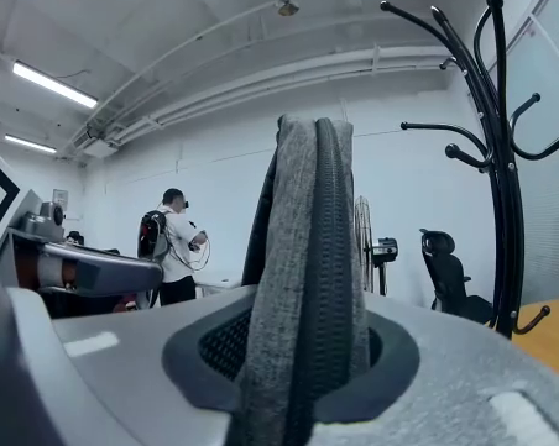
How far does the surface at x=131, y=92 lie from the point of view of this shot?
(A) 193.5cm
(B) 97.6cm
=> A
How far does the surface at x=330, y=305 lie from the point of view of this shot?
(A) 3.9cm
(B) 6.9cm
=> B
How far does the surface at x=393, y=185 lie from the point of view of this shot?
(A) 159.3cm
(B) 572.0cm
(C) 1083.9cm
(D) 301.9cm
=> A
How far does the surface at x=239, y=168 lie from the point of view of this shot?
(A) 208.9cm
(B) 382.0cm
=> A
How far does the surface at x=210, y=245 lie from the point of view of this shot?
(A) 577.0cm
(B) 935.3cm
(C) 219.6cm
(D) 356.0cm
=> C
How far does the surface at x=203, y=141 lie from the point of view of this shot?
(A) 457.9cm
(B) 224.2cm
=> B
